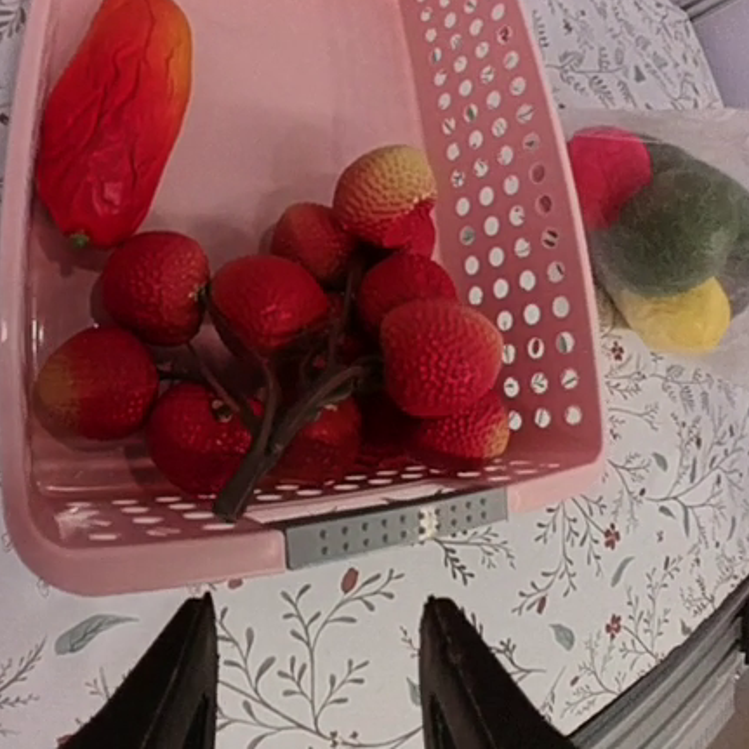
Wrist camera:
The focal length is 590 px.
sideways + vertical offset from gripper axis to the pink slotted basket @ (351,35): right by 0.017 meters and up by 0.101 meters
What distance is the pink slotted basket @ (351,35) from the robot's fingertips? approx. 0.287 meters
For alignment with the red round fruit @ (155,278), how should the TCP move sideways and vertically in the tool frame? left by 0.051 meters and up by 0.023 meters
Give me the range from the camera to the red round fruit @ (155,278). approx. 0.177 meters
